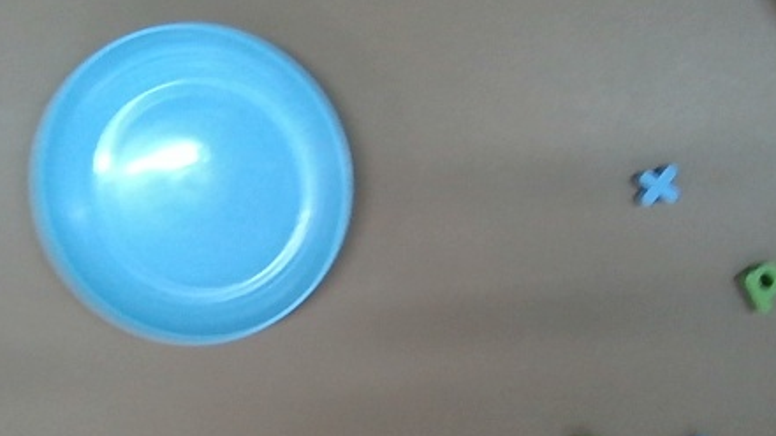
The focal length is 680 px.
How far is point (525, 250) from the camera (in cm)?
46.9
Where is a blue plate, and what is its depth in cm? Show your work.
Pixel: (194, 162)
Edge pixels: (30, 183), (351, 183)
Apparent size = 351 - 30 = 321 px
Physical size ≈ 20.1 cm
Distance = focal length · physical size / apparent size = 680 · 20.1 / 321 = 42.6 cm
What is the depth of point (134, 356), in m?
0.477
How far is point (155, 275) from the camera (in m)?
0.458
